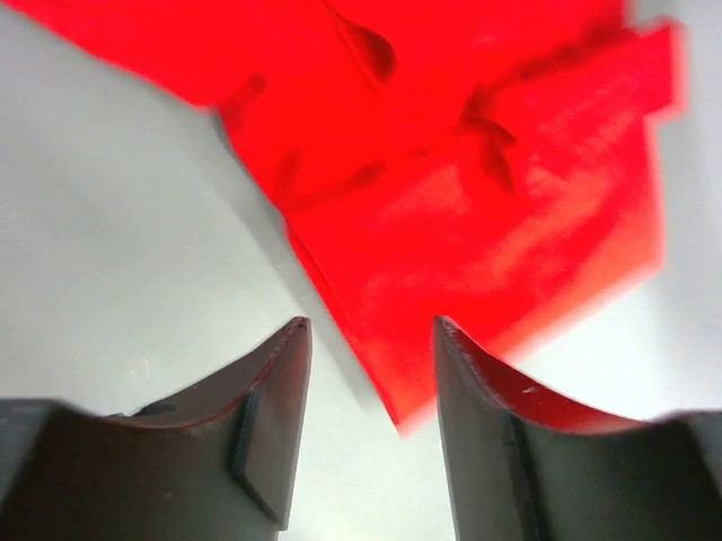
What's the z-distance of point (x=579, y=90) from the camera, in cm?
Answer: 22.3 centimeters
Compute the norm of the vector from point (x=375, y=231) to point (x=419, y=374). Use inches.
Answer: 3.5 inches
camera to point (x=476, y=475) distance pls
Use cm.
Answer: 8.5 centimeters
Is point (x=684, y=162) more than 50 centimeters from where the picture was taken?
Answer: no
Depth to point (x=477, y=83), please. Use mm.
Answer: 217 millimeters
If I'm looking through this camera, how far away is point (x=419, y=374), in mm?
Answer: 239 millimeters
